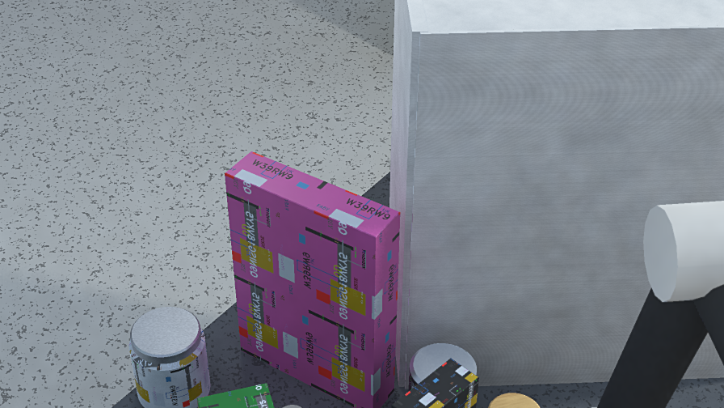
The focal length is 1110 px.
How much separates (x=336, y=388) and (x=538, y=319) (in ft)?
0.82

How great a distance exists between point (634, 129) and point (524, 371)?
360mm

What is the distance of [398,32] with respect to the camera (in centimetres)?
119.0

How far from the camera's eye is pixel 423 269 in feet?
4.00

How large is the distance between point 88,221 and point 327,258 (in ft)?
5.11

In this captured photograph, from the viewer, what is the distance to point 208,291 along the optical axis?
2442mm

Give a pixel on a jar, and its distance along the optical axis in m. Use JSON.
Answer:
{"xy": [169, 359], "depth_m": 1.243}

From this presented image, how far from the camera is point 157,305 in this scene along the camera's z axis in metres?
2.41

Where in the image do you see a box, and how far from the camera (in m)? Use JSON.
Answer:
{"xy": [314, 279], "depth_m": 1.223}

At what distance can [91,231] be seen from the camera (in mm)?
2595

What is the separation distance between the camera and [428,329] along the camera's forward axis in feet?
4.19

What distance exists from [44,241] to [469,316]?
1557 millimetres

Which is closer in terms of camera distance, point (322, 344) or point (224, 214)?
point (322, 344)

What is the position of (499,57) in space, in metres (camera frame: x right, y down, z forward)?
(0.130, -0.138, 1.049)

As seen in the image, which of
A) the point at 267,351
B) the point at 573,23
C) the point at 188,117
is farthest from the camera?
the point at 188,117

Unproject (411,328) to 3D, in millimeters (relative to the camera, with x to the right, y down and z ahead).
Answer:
(57, 142, 1274)

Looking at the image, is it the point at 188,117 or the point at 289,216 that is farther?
the point at 188,117

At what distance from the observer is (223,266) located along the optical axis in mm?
2503

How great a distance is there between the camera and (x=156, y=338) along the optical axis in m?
1.26
